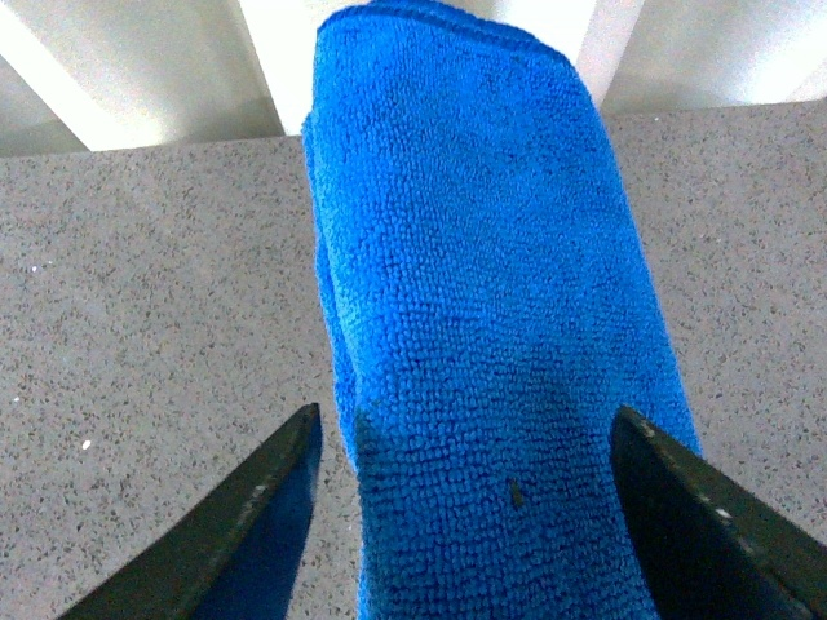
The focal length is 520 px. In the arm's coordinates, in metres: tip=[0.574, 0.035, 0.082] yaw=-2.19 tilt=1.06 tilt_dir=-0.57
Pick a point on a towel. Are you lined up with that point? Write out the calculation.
Towel: at (480, 323)
Going straight down, the gripper lands at: (458, 426)
Error right in the picture ≈ 0.005 m
Error up in the picture ≈ 0.023 m
Picture right, in the arm's axes = (cos(yaw), sin(yaw)) = (cos(-2.19), sin(-2.19)) = (-0.580, -0.814)
Picture up, in the arm's axes = (-sin(yaw), cos(yaw)) = (0.814, -0.580)
Move = error right × picture right + error up × picture up = 0.005 × (-0.580, -0.814) + 0.023 × (0.814, -0.580) = (0.016, -0.017) m
New position = tip + move = (0.574, 0.035) + (0.016, -0.017) = (0.590, 0.018) m
Length of the move = √(0.016² + (-0.017)²) = 0.023 m
Lined up (within 0.02 m)? 0.023 ≥ 0.02, so no
